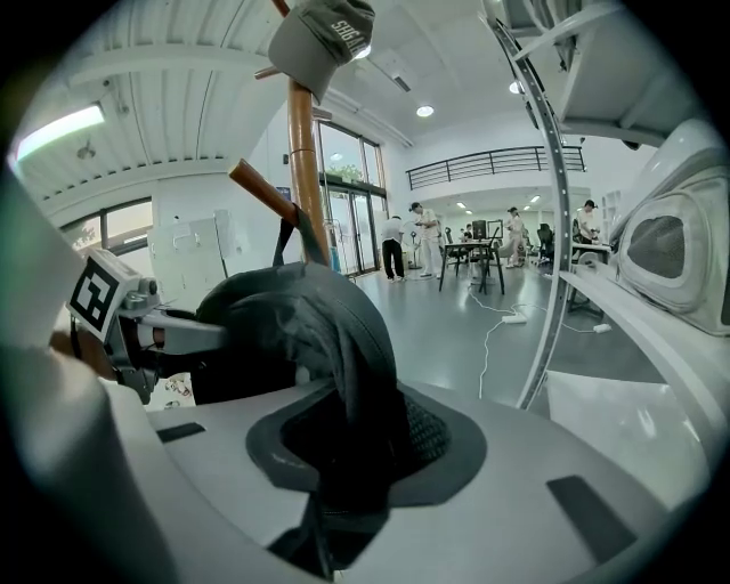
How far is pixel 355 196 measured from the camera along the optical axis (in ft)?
14.546

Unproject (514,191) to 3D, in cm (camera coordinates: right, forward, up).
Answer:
(412.9, 351.3, 286.6)

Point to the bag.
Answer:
(286, 330)

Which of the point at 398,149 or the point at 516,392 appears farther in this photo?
the point at 398,149

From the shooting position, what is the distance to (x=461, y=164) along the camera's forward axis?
14.088ft

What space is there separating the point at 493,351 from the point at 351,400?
1.467 metres

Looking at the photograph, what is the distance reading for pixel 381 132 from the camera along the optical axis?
424.0 centimetres

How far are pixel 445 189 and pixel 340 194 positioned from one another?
11.338 ft

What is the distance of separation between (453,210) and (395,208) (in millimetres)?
1930

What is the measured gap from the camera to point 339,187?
397.4cm

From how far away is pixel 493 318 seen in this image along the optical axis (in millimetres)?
1554

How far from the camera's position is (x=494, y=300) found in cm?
196.3

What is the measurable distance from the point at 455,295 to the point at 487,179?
4.381 m

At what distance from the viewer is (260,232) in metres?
2.529

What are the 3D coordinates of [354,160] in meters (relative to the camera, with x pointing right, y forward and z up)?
(-0.378, 4.192, 3.798)

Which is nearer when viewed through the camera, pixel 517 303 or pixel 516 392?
pixel 516 392

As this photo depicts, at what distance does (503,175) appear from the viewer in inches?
141.64

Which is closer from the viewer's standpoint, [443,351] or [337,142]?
[443,351]
